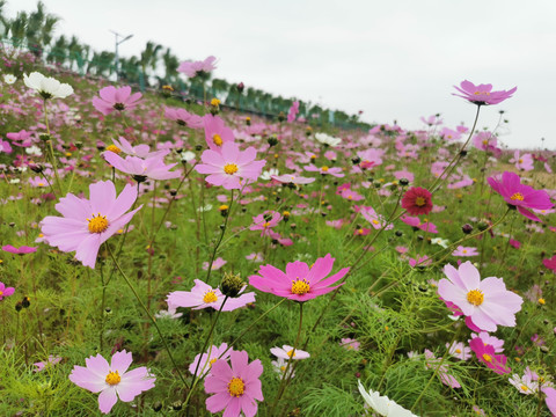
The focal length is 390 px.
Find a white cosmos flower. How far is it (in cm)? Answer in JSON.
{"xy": [48, 86], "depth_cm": 51.9}
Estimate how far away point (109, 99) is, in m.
0.526
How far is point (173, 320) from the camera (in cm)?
55.6
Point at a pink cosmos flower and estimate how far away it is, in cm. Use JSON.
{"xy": [89, 220], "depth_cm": 31.4}
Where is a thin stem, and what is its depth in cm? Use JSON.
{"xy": [150, 316], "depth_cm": 29.8}
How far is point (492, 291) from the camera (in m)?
0.368
